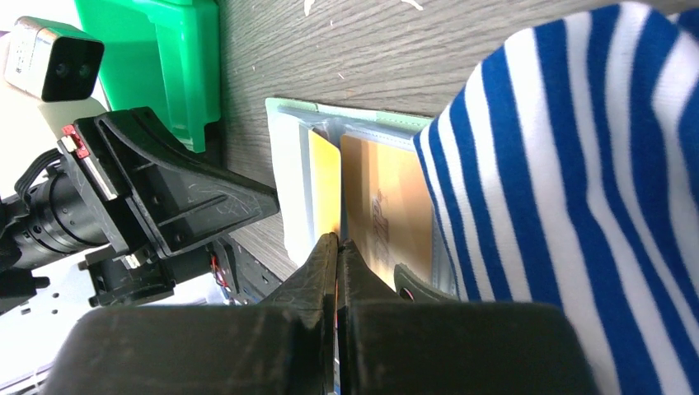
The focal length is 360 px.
distance from camera to the tan-gold credit card seen at (326,184)? Give it in inches. Digits only.
Answer: 6.2
Estimate how far the point at (111,216) lies from the point at (157,119) in the physical scene. Give it in inches. Digits only.
Answer: 3.1
From this vantage point, how far off is the point at (157,119)? Give it in inches. Digits only.
Answer: 10.0
How much further away from here is the point at (243,20) than the point at (492,129)? Give it in inches. Digits only.
Answer: 6.2
What's the distance between the point at (165,250) and the tan-gold credit card seen at (326,184)? Give it in inches. Digits only.
Answer: 5.5
